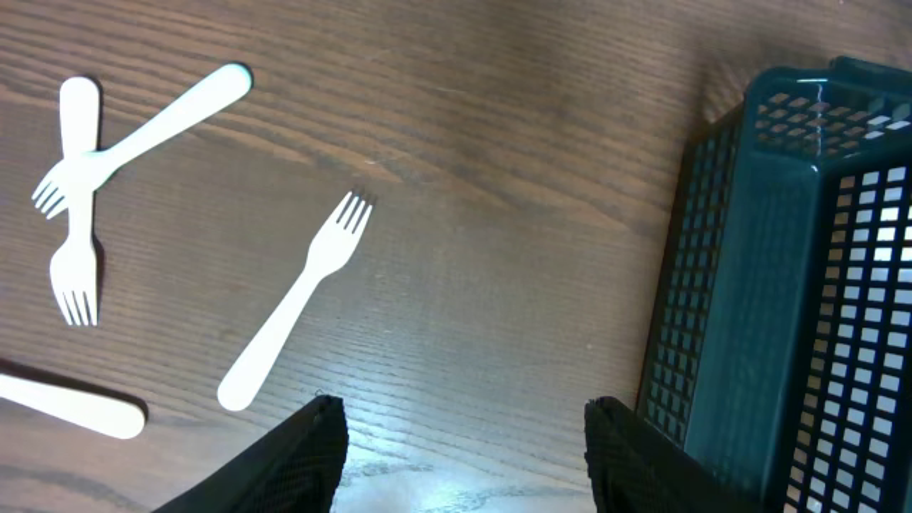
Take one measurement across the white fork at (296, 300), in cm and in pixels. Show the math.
Real size: about 16.3 cm
Edge pixels: (225, 407), (364, 199)
Apparent size = sqrt((364 - 225)^2 + (407 - 199)^2) = 250 px
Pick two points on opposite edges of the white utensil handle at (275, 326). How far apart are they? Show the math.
Real size: about 10.2 cm
Edge pixels: (226, 408), (307, 274)
Apparent size = sqrt((307 - 226)^2 + (408 - 274)^2) = 157 px
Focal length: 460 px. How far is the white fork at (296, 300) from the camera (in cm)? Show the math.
Depth = focal length * real size / apparent size = 460 * 16.3 / 250 = 30.0 cm
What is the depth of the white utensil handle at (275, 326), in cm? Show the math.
Depth = focal length * real size / apparent size = 460 * 10.2 / 157 = 29.9 cm
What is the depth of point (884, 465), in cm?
25.5
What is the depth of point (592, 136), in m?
0.321
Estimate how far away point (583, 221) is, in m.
0.320
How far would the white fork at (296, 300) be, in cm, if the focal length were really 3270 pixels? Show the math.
Depth = focal length * real size / apparent size = 3270 * 16.3 / 250 = 213.2 cm
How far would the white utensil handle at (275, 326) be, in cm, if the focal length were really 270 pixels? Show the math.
Depth = focal length * real size / apparent size = 270 * 10.2 / 157 = 17.5 cm
